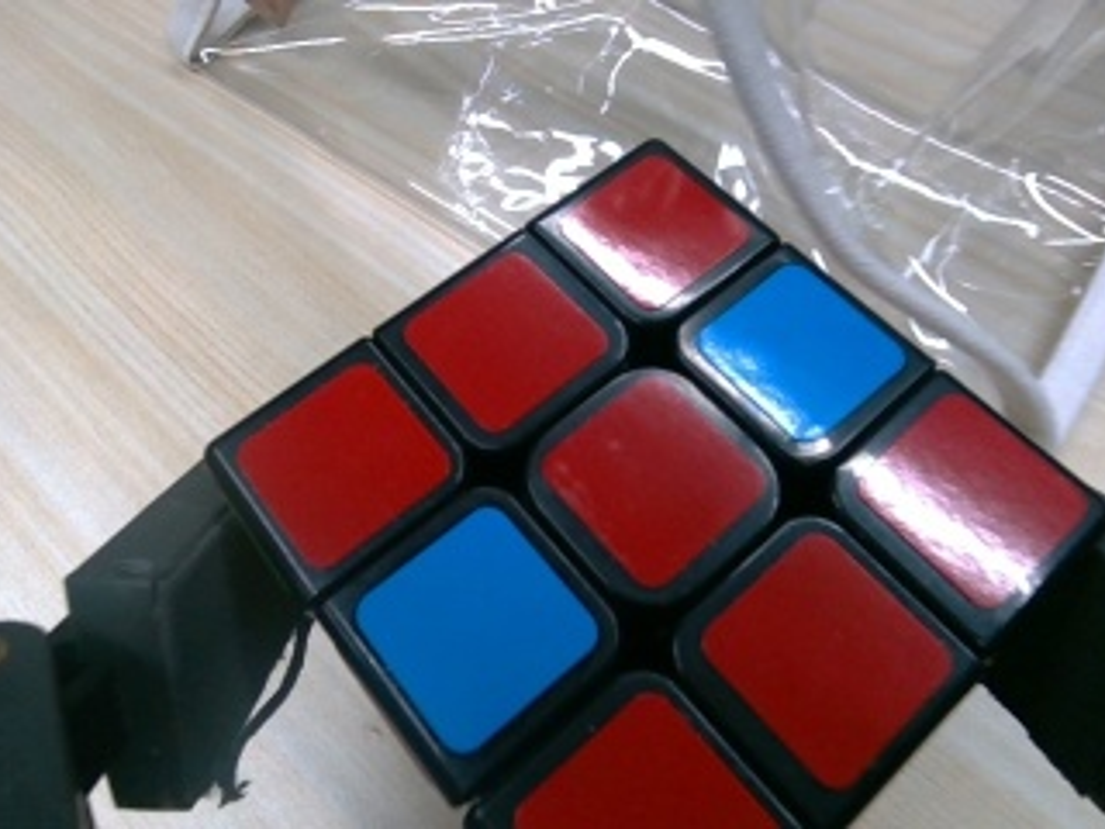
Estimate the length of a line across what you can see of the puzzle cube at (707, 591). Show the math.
Actual size: about 5.0 cm
Edges: (394, 317), (903, 763)
Size in the image = sqrt((903 - 394)^2 + (763 - 317)^2) = 677 px
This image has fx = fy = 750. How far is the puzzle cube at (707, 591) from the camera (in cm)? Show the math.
Distance = focal length * actual size / size in the image = 750 * 5.0 / 677 = 5.5 cm
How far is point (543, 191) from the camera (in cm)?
19.5
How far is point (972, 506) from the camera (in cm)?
5.6
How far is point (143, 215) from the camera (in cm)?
19.3
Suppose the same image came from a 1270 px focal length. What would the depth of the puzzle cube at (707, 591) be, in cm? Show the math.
Distance = focal length * actual size / size in the image = 1270 * 5.0 / 677 = 9.4 cm
